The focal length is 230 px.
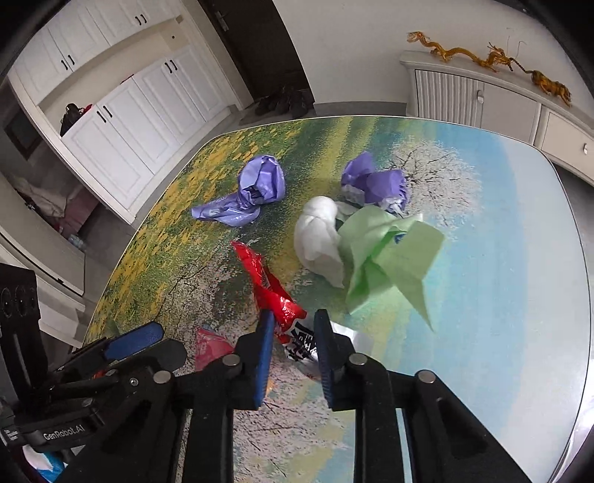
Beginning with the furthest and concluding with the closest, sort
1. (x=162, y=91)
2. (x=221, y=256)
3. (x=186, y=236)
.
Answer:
1. (x=162, y=91)
2. (x=186, y=236)
3. (x=221, y=256)

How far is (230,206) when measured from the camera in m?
0.209

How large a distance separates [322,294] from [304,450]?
0.352 ft

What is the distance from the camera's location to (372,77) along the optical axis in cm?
87.3

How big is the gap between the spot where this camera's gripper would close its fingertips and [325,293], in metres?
0.036

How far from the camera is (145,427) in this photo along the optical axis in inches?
1.61

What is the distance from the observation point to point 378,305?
13.8 cm

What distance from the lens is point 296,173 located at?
0.769 feet

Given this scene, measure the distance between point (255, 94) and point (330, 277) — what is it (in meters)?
2.392

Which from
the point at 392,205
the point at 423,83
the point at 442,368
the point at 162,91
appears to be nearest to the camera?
the point at 442,368

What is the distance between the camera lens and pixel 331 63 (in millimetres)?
896

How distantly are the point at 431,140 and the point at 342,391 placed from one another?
0.844 ft

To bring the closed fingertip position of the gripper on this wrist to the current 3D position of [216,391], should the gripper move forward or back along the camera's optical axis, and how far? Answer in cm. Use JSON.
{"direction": "back", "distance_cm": 7.0}

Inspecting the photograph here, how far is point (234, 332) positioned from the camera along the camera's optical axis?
0.164 meters

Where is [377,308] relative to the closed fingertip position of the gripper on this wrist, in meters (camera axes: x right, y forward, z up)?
(0.053, 0.008, 0.004)

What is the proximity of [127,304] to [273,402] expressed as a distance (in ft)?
0.749

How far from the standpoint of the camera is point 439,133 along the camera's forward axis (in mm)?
197

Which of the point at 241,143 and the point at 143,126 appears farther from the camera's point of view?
the point at 143,126

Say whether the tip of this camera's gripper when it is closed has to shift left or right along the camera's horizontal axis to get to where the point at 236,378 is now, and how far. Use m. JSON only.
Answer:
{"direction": "left", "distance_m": 0.021}

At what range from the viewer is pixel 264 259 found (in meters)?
0.189

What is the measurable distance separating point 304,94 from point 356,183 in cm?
162.0

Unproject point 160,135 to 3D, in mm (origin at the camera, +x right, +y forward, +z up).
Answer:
(-1055, 1397, 981)

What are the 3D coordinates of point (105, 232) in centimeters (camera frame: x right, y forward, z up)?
(-186.3, 169.1, 26.6)

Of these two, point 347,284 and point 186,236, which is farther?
point 186,236

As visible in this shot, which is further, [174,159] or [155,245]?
[174,159]

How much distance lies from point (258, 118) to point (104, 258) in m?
1.720

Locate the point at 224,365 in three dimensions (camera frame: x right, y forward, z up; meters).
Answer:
(-0.024, 0.072, -0.038)
